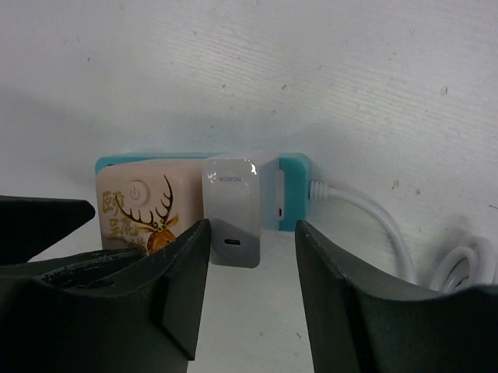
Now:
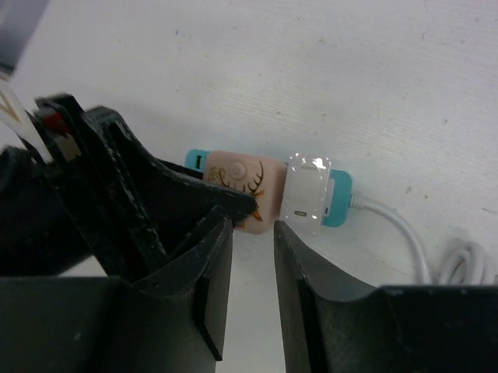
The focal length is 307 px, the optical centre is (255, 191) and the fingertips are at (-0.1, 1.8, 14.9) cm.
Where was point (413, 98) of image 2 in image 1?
[403, 58]
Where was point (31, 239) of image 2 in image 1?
out of view
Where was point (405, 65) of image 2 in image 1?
[392, 10]
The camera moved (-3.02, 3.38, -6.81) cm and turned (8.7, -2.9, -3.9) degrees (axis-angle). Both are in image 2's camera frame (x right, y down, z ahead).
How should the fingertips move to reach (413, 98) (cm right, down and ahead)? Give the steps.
In image 1: (403, 58)
Lens distortion: small
Corrected for the turn = (403, 58) rotated by (-8.7, 2.9, 3.9) degrees = (422, 118)
Parallax in y = 118 - 98 = 20 px
Pixels from centre = 118 - 191 = -73 px
Depth = (focal length * move down - pixels from centre * move ahead) / parallax = (307 * 3.38 - (-73) * (-6.81)) / 20 = (1037.66 - 497.13) / 20 = 540.53 / 20 = 27.0 cm
Right of the camera: about 14.0 cm
Down from the camera: about -8.3 cm
Offset = (right, down, depth) - fingertips = (14.0, -8.3, 27.0) - (-0.1, 1.8, 14.9) = (14.1, -10.1, 12.1) cm
Is that point where the fingertips would close? no
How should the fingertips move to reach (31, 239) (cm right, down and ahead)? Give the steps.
In image 1: out of view, so can't triangulate
Estimated depth: about 13.0 cm
Right of the camera = (x - centre x) * depth / focal length = (31 - 255) * 13.0 / 307 = -9.5 cm
Down from the camera = (y - centre y) * depth / focal length = (239 - 191) * 13.0 / 307 = 2.0 cm
Offset = (right, down, depth) - fingertips = (-9.5, 2.0, 13.0) - (-0.1, 1.8, 14.9) = (-9.4, 0.2, -1.9) cm
Is that point where the fingertips would close? no
